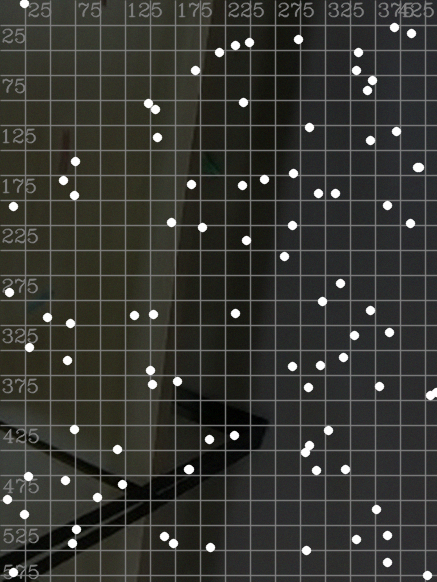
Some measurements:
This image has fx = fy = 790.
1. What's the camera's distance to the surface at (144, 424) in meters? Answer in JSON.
{"result_m": 0.508}
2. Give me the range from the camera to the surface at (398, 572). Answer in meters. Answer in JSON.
{"result_m": 0.590}
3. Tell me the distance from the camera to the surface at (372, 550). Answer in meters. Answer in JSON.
{"result_m": 0.600}
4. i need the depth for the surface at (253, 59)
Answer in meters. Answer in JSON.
{"result_m": 0.607}
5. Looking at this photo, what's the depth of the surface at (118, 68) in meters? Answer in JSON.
{"result_m": 0.482}
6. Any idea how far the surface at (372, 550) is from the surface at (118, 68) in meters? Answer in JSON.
{"result_m": 0.412}
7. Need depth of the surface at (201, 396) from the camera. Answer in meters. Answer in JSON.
{"result_m": 0.670}
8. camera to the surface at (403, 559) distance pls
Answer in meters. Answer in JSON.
{"result_m": 0.587}
